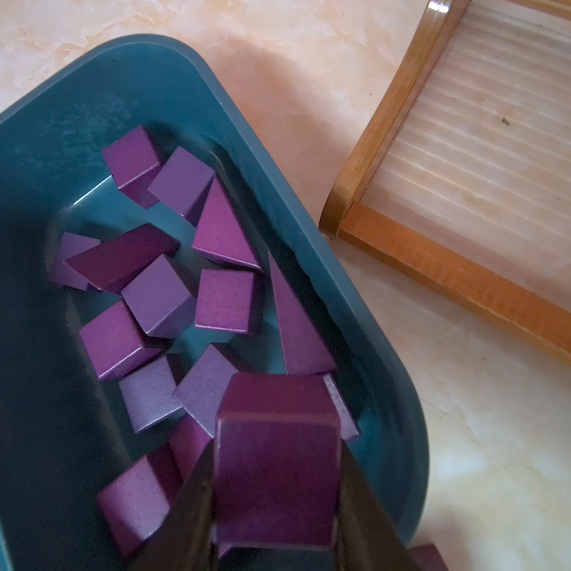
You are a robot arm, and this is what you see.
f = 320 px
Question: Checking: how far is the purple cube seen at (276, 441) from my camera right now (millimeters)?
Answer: roughly 74 mm

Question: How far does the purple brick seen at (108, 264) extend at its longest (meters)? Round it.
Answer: roughly 0.05 m

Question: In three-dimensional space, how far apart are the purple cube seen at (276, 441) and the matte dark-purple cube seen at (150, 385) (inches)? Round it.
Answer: roughly 5 in

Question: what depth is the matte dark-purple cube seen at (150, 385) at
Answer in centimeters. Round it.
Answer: roughly 17 cm

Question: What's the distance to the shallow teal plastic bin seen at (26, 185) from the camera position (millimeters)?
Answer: roughly 190 mm

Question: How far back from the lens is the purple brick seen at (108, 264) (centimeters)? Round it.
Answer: roughly 18 cm

